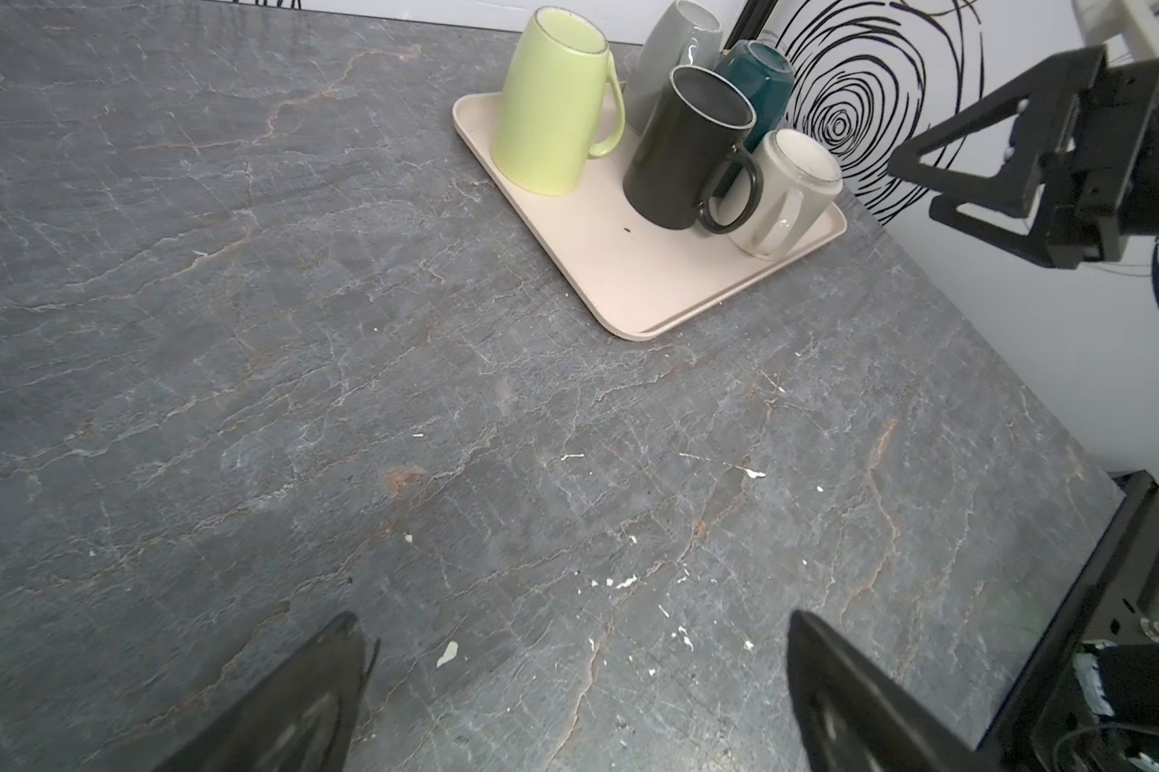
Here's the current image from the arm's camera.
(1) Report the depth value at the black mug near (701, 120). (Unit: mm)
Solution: 349
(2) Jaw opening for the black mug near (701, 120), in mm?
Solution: 105
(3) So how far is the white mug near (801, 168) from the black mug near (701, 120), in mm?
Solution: 107
